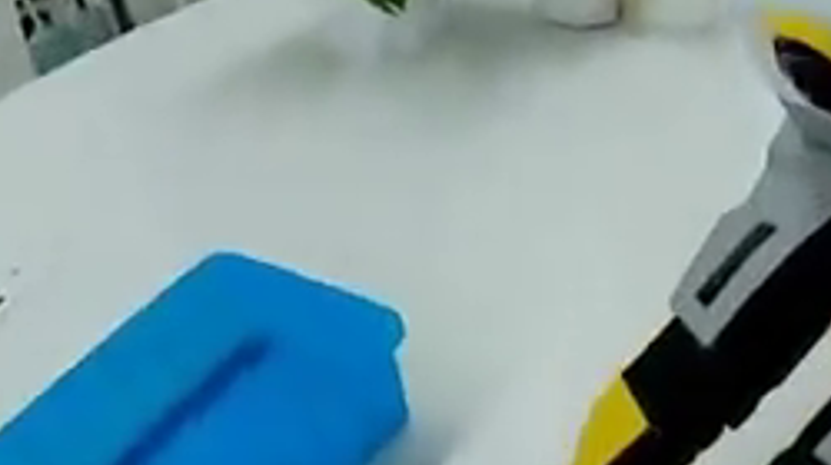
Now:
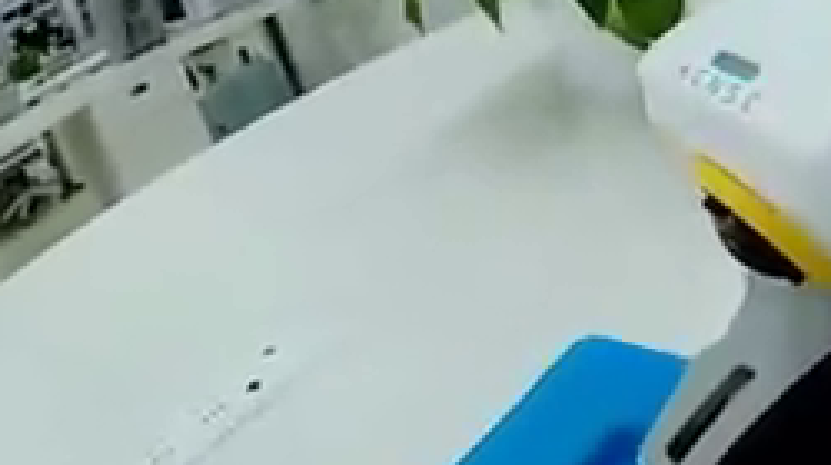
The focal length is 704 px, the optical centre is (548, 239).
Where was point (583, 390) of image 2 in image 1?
[220, 298]
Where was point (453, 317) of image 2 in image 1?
[165, 242]
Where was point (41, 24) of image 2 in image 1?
out of view
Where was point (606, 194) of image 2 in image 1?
[322, 139]
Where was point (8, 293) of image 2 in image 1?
out of view
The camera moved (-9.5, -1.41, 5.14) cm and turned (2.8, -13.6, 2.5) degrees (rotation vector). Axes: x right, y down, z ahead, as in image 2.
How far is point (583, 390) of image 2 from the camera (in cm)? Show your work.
Match in image 1: (220, 298)
Lens distortion: too large to triangulate
Estimated depth ≈ 28.9 cm
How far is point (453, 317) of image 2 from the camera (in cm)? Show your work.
Match in image 1: (165, 242)
Lens distortion: too large to triangulate
Estimated depth ≈ 42.6 cm
